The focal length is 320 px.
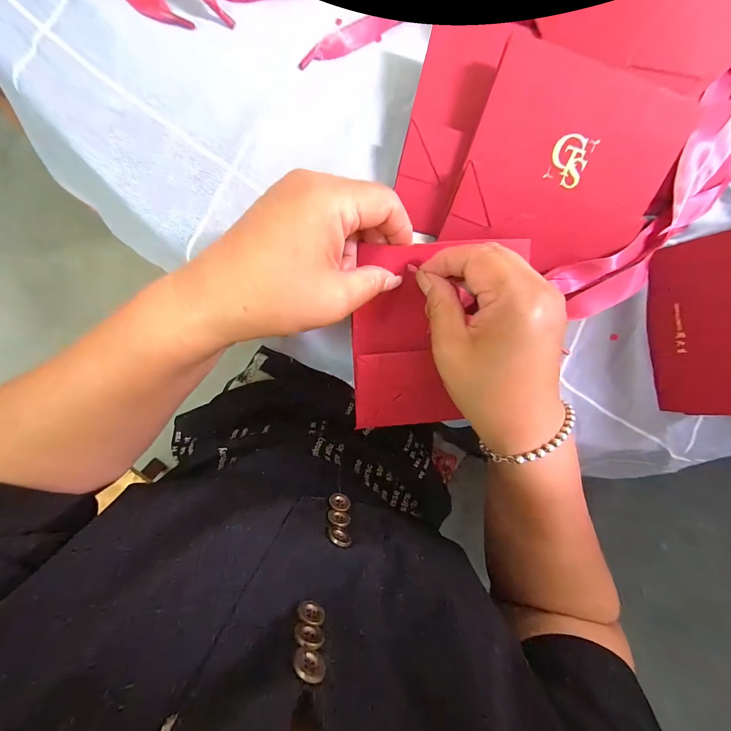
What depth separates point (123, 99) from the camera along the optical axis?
23.6cm

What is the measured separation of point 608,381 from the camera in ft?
0.912

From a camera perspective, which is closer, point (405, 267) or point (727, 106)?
point (405, 267)

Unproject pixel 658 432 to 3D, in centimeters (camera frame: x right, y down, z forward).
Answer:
(25.6, 5.8, 28.2)

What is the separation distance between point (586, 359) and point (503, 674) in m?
0.250

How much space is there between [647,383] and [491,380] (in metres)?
0.206

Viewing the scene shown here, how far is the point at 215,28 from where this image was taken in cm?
24.0

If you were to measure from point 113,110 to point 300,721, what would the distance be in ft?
1.272

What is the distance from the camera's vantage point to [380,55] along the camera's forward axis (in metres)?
0.254

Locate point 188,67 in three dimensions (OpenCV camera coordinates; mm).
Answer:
(-131, -221, 239)

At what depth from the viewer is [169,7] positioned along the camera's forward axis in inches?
9.26

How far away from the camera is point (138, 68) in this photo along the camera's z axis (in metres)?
0.237

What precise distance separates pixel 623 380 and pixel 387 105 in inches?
11.78

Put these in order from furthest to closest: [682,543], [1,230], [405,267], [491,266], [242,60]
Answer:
[1,230] > [682,543] > [242,60] > [405,267] > [491,266]

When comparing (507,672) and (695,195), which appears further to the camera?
(695,195)

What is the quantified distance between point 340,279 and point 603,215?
0.212 metres

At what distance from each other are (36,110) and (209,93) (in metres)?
0.123

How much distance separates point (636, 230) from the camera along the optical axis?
0.792 ft

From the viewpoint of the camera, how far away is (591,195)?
0.234 meters

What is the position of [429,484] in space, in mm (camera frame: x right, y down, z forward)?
(87, 162, 440)

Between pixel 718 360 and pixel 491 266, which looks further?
pixel 718 360

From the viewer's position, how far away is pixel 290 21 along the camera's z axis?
245mm

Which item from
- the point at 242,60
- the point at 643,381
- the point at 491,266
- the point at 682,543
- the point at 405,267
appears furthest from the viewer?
the point at 682,543
